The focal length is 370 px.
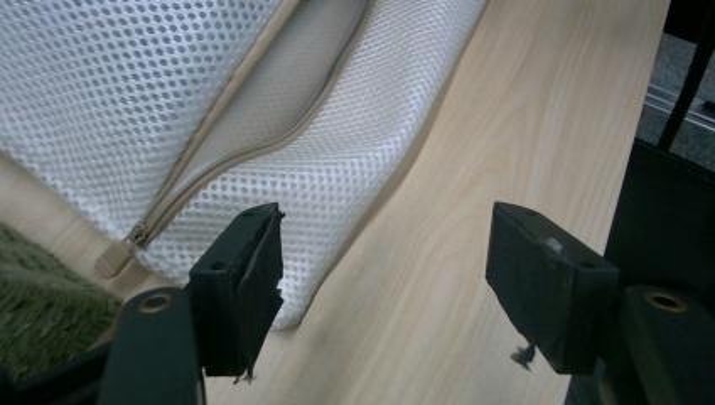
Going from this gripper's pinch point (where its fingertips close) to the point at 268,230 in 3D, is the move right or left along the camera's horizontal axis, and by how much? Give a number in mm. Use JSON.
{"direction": "left", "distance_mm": 32}

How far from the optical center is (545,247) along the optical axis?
76 mm

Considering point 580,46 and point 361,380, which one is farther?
point 580,46

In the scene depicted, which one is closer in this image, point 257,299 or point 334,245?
point 257,299

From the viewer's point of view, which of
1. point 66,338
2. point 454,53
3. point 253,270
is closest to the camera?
point 253,270

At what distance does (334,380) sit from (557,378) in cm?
9.3

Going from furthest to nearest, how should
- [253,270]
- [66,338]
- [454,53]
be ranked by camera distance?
[454,53]
[66,338]
[253,270]

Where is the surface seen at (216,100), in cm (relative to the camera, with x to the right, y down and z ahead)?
(-6.0, -4.4, 15.5)

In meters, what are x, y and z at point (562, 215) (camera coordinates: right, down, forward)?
(0.102, 0.006, 0.182)

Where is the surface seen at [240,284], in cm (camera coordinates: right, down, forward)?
(-2.4, 1.6, 7.3)

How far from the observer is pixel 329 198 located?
0.159 m

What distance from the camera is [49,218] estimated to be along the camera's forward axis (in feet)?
0.549

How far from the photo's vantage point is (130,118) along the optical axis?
0.491 ft

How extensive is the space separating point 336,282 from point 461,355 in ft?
0.201

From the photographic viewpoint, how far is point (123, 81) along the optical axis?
14.7cm

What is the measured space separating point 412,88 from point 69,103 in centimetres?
15.4

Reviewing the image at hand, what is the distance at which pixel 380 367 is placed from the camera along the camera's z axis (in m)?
0.151

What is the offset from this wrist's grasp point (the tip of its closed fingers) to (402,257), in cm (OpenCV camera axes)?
(1.1, 1.8, 5.6)

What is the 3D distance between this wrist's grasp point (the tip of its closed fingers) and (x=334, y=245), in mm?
51

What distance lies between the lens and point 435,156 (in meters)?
0.191

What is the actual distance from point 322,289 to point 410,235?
48mm

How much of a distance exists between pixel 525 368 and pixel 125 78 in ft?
0.668

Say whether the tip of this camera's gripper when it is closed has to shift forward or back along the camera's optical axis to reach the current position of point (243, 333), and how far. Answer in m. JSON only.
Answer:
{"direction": "back", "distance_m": 0.040}

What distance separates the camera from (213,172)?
151 millimetres

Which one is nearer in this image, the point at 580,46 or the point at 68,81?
the point at 68,81

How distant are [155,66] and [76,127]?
0.045 meters

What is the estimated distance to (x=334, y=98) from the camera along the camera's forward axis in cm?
19.5
